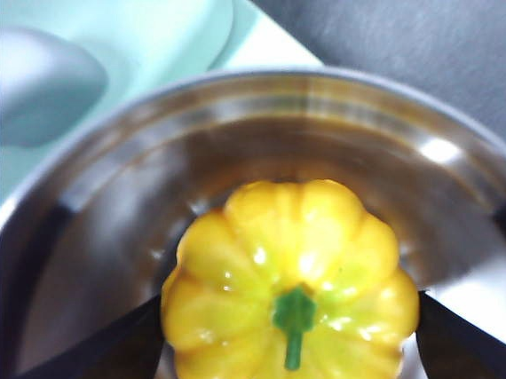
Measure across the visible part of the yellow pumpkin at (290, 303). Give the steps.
Actual span ≈ 6.6 cm
Endpoints: (162, 303), (417, 303)
Apparent span = 417 − 162 = 255 px
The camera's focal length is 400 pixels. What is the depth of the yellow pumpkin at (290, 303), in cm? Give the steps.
Distance = focal length × actual span / apparent span = 400 × 6.6 / 255 = 10.4 cm
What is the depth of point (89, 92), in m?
0.132
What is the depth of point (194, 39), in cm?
14.7
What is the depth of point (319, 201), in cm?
10.3
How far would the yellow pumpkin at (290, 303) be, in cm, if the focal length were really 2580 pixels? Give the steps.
Distance = focal length × actual span / apparent span = 2580 × 6.6 / 255 = 66.8 cm
